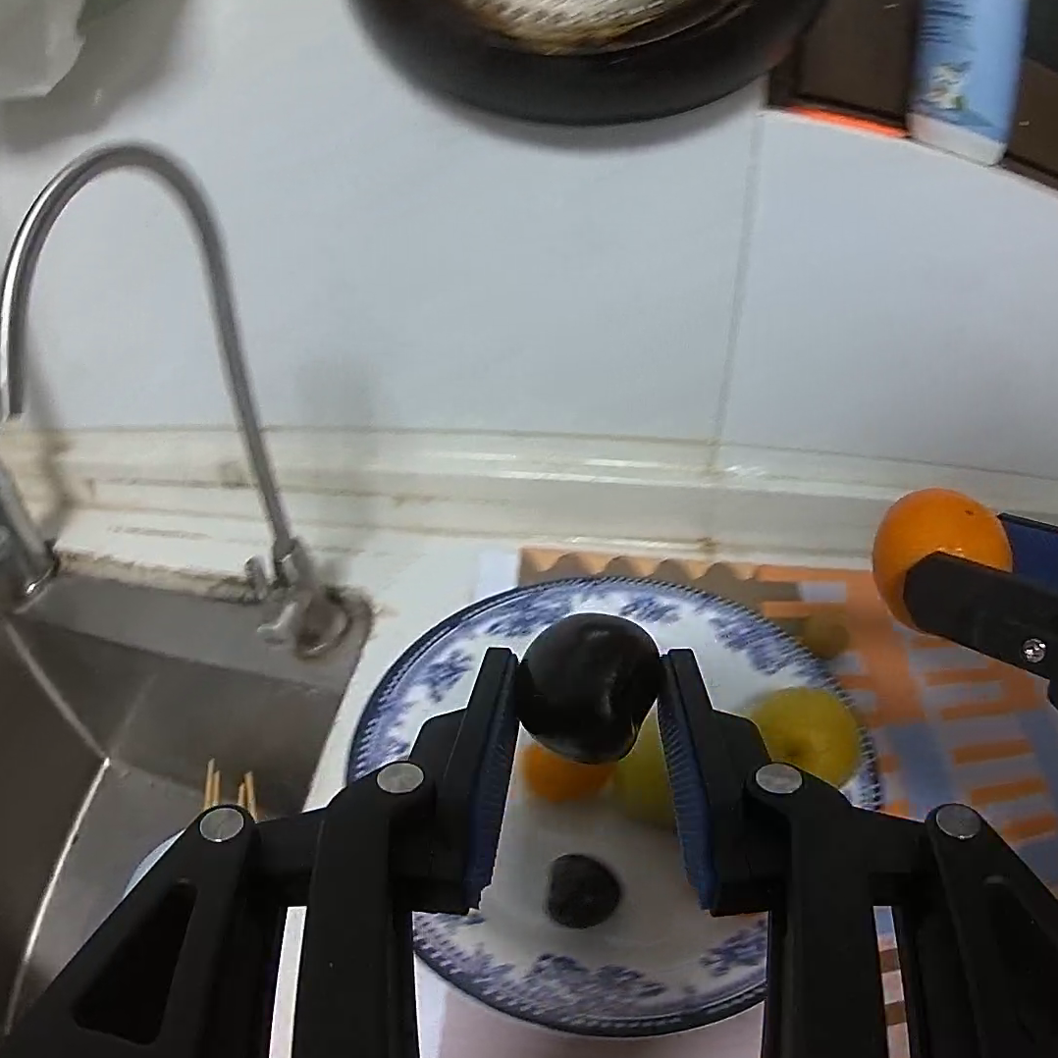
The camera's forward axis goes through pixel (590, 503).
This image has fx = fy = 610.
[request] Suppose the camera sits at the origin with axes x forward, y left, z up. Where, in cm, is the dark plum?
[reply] (10.6, -0.1, -3.4)
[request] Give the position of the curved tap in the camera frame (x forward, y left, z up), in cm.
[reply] (17.8, 14.1, 10.0)
